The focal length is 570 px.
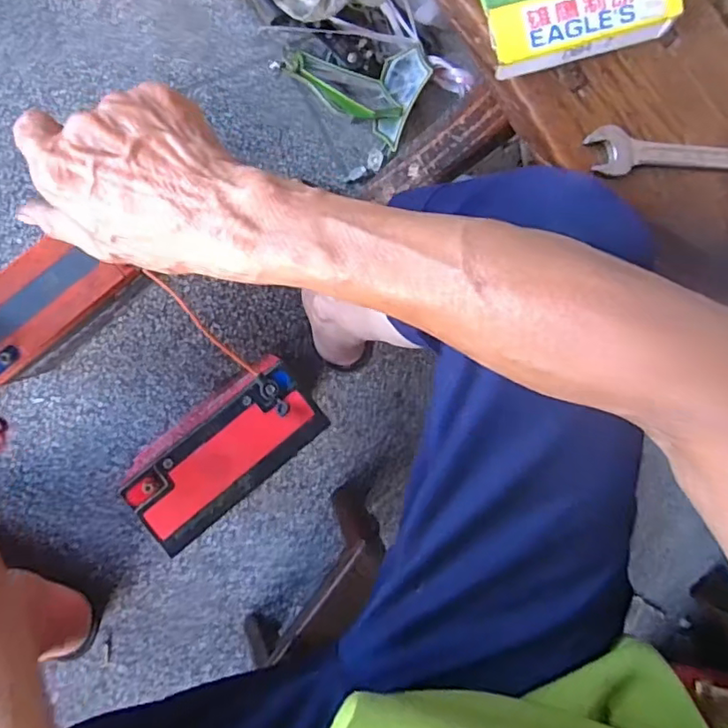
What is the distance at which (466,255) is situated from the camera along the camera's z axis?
0.227 meters

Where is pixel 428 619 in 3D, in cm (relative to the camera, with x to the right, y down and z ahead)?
(3.8, 15.4, 39.5)

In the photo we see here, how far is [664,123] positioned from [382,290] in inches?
9.13

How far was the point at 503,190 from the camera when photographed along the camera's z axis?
32.1 cm

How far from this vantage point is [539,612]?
37.9 centimetres

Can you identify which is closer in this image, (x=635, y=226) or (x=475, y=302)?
(x=475, y=302)

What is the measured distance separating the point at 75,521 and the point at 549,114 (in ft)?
2.105

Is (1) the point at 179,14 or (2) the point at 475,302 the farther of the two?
(1) the point at 179,14

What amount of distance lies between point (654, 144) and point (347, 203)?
209 millimetres

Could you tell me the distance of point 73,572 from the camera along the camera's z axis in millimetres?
664

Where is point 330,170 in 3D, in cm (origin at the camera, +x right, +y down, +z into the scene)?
(-4.4, -25.8, 70.1)

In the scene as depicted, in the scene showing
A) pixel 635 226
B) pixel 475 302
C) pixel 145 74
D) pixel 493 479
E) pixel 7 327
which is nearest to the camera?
pixel 475 302

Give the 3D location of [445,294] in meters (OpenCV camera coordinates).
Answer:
(0.032, -0.031, 0.230)

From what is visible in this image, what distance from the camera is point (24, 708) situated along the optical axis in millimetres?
314

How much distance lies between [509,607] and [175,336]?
1.514 ft

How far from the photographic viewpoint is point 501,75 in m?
0.299

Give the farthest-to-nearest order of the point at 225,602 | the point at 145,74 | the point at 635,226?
the point at 225,602 > the point at 145,74 > the point at 635,226

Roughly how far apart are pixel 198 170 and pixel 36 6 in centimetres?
60.0

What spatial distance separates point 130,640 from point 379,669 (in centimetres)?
41.7

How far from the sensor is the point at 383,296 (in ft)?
0.777

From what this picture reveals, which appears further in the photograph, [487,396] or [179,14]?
[179,14]

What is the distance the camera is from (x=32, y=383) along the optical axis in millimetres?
635

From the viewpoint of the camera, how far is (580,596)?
14.50 inches
